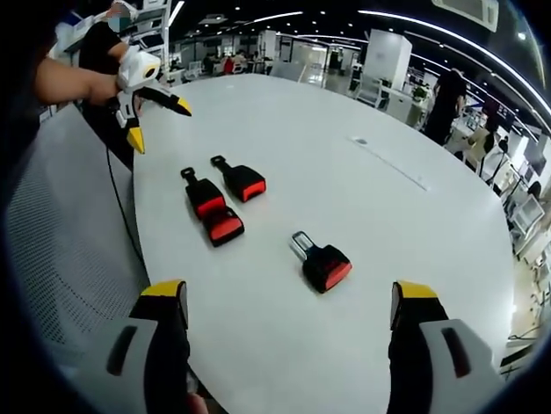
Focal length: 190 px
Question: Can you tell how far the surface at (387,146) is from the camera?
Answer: 56.1cm

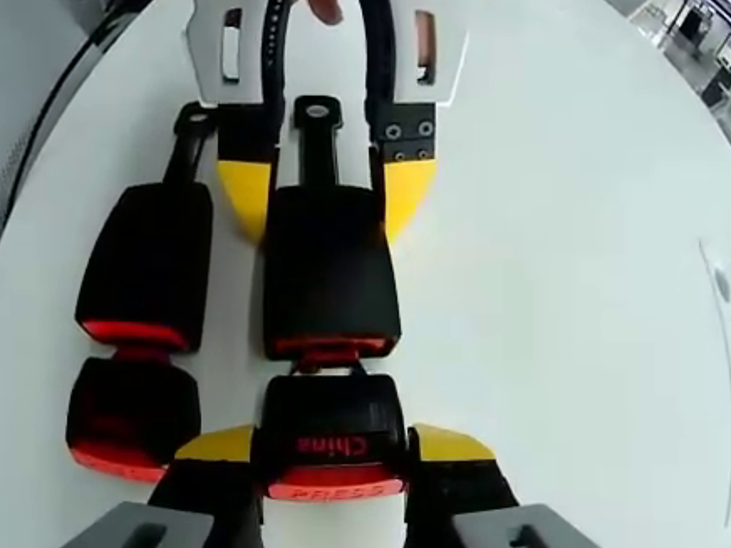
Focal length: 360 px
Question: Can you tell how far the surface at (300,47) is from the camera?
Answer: 23.4cm

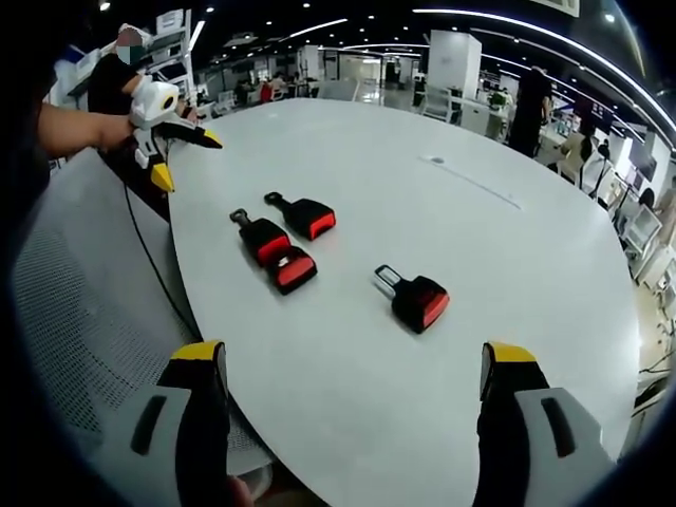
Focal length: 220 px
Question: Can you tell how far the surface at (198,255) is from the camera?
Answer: 29.1cm

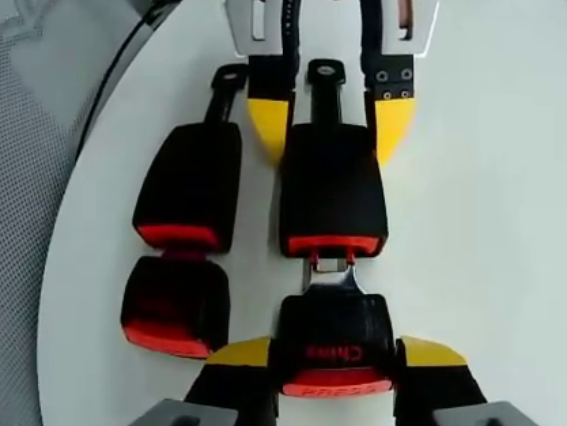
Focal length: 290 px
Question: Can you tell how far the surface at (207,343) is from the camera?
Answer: 11.0cm

